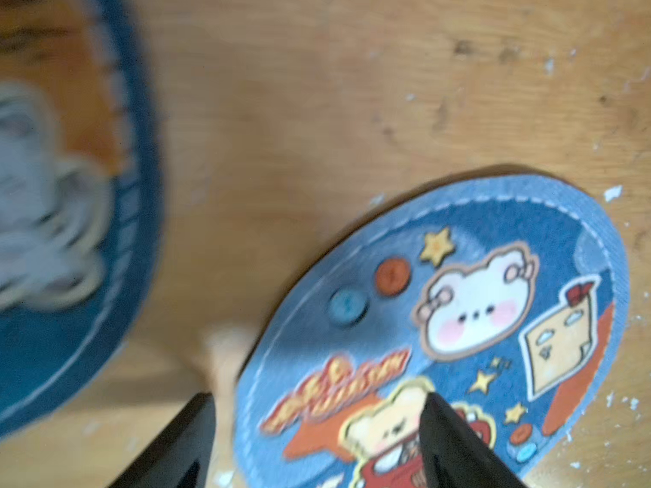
(1) Checking: how far is pixel (515,125) from my camera right now? I need it in inches. Tell me briefly.
Solution: I'd estimate 3.8 inches.
(2) So how far away from us is pixel (507,398) in this picture? I need it in inches. Tell me briefly.
Solution: About 5.8 inches.
(3) Which sits further from the lens, pixel (390,477) or pixel (426,186)? Tell me briefly.
Solution: Farther: pixel (390,477)
(4) camera to pixel (592,152) distance pls
I need it in inches. Tell me briefly.
Solution: Roughly 4.3 inches.
(5) What's the range from the camera to pixel (533,145)? I need it in inches. Tell me briefly.
Solution: Roughly 4.0 inches from the viewpoint.
